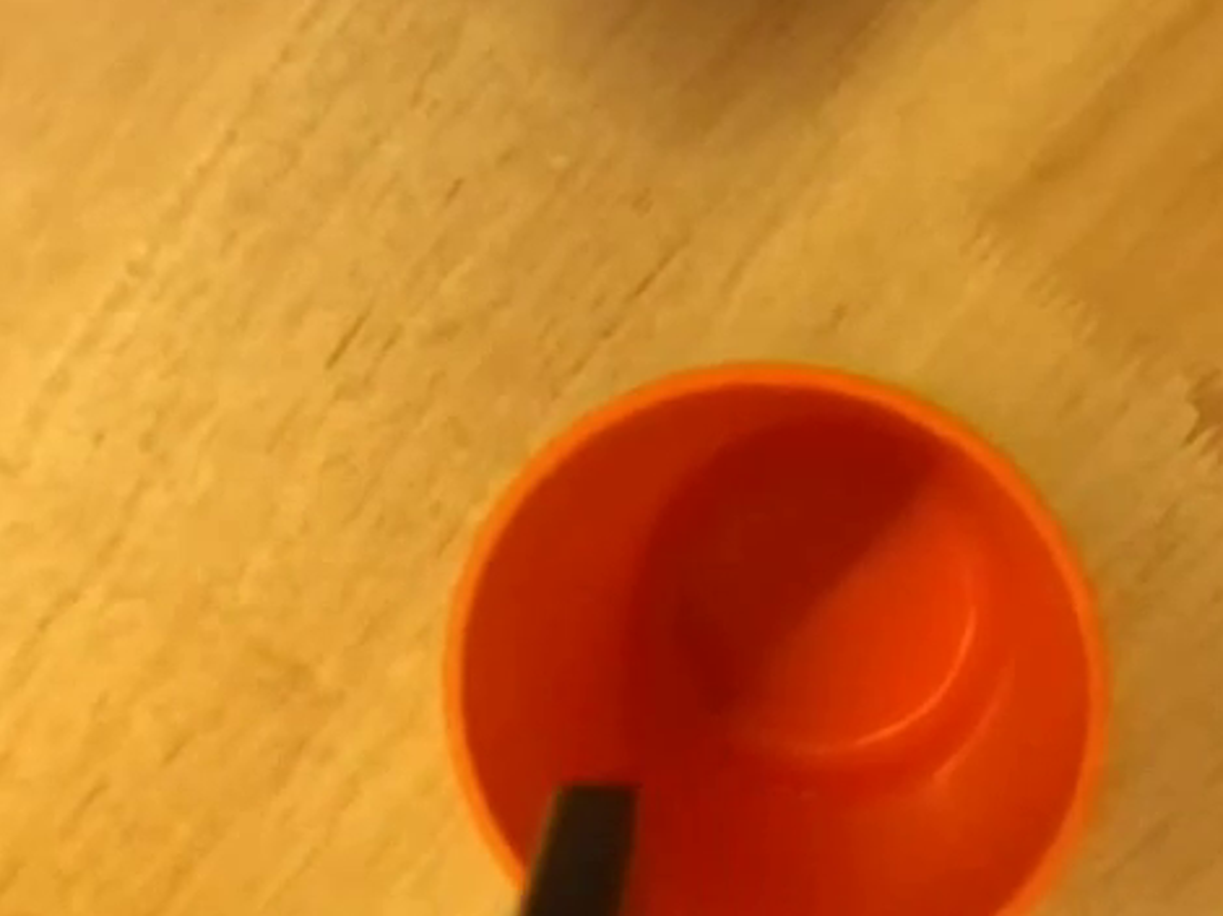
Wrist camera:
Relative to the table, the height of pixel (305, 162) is 0 mm.
